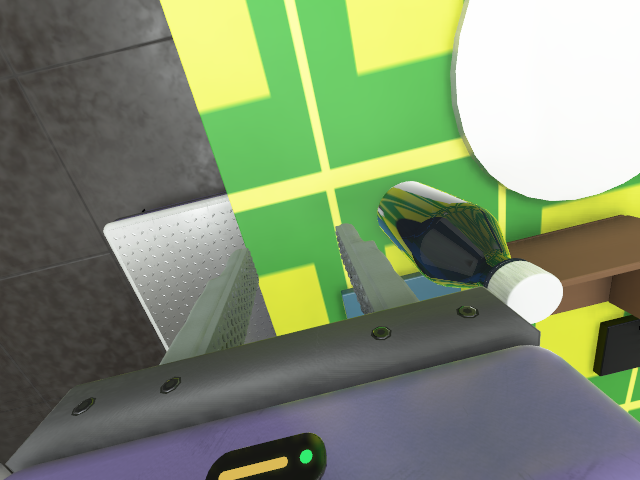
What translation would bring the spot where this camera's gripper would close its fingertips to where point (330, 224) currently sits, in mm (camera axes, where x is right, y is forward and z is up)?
(27, 126, 25)

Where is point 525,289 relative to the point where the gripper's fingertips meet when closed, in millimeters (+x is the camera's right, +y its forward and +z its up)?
(117, -43, -16)

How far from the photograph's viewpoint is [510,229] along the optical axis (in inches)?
13.05

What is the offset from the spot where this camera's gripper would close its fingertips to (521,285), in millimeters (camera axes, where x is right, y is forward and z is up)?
(114, -44, -14)

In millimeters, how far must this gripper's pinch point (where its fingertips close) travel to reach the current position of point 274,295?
165

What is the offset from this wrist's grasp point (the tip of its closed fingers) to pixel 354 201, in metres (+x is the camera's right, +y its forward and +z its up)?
(0.052, 0.119, 0.050)

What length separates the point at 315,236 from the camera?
314mm

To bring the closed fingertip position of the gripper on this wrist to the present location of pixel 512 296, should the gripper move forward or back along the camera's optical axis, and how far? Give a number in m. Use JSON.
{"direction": "back", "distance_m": 0.042}

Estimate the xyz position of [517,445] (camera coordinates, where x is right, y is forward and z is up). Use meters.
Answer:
(0.027, 0.040, -0.028)

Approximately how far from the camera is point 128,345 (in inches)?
48.54

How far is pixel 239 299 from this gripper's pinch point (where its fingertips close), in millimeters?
57

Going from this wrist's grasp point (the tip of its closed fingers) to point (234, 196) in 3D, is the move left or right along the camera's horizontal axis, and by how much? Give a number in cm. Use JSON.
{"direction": "left", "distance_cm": 7.2}

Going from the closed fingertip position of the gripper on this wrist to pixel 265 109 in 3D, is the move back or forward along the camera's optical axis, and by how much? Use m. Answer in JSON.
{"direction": "forward", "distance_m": 0.082}

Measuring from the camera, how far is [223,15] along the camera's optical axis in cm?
24.0

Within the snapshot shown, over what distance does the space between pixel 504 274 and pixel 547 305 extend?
2.5 cm

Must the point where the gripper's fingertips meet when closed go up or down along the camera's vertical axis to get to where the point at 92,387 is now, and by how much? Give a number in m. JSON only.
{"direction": "down", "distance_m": 0.028}

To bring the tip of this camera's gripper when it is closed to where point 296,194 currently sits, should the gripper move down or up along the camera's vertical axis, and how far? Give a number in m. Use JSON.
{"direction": "up", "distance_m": 0.056}

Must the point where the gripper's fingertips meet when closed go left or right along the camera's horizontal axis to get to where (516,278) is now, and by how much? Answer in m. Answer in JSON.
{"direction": "right", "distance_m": 0.114}

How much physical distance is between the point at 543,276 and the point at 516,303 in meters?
0.018

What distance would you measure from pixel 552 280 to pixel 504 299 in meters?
0.024
